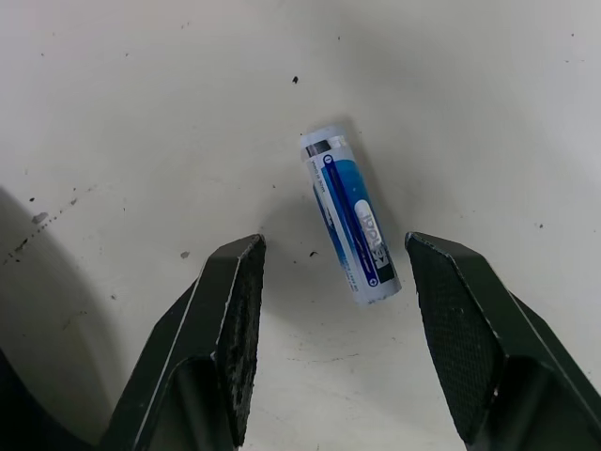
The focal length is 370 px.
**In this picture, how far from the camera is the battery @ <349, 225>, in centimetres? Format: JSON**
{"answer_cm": 9.6}

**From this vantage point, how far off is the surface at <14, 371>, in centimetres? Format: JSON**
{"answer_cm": 9.2}

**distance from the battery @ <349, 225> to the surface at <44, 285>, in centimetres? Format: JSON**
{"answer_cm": 8.3}

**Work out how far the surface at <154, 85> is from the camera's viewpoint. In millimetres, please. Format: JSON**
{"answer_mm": 99}

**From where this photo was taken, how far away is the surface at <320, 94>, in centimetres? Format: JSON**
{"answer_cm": 10.4}

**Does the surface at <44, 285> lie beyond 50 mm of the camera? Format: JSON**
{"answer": true}

